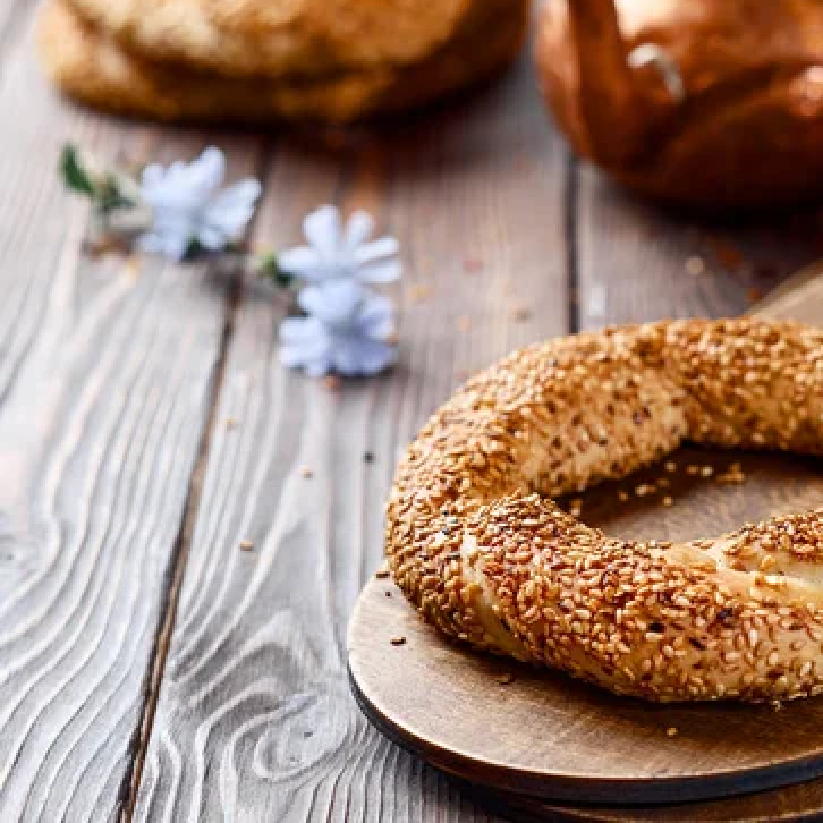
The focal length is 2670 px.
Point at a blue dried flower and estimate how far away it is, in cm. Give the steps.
Pixel: (196, 205)
Edges: (139, 239), (259, 187)
Apparent size = sqrt((259 - 139)**2 + (239 - 187)**2) = 131 px
Physical size ~ 3.5 cm
Depth = focal length * physical size / apparent size = 2670 * 3.5 / 131 = 71.3 cm
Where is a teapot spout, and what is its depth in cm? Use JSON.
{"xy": [608, 62], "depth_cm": 68.6}
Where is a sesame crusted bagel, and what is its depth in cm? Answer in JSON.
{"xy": [735, 579], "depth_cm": 52.4}
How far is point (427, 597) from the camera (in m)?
0.538
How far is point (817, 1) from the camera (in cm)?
68.8
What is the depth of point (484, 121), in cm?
81.0
